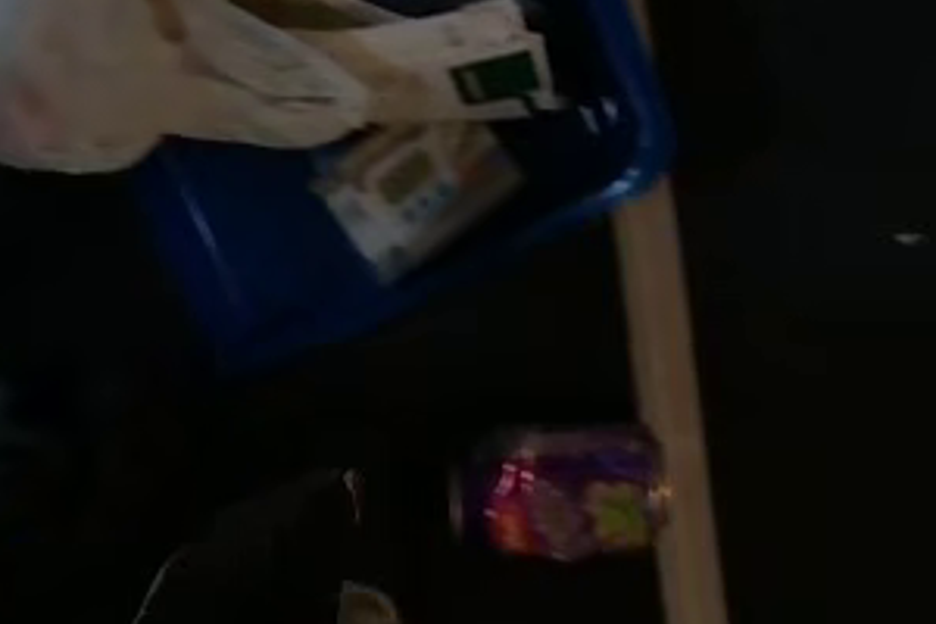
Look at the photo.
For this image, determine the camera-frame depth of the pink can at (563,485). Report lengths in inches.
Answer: 21.1
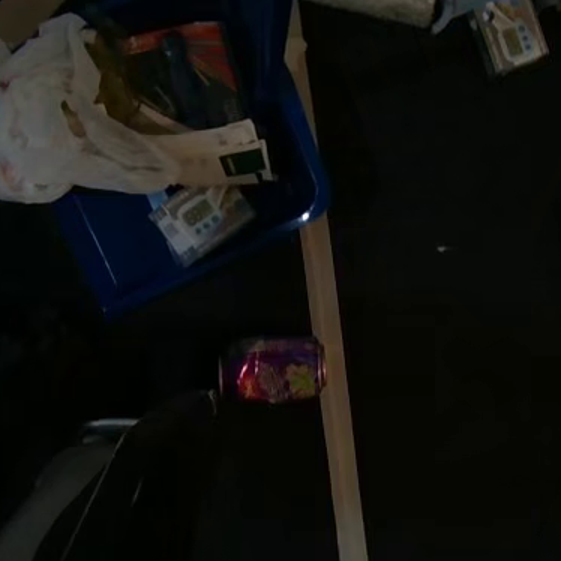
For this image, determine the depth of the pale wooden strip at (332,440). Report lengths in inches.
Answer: 22.8
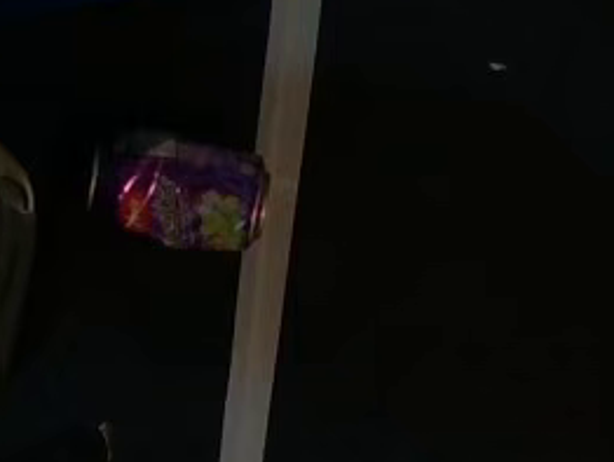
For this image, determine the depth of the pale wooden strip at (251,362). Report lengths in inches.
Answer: 22.3
